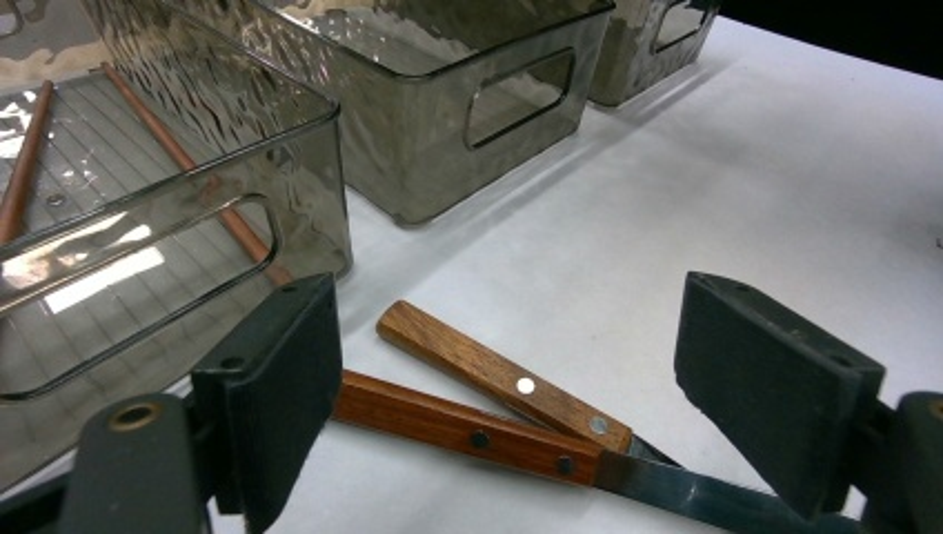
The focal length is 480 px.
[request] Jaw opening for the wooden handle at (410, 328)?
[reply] 13 mm
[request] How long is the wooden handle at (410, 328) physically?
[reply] 97 mm
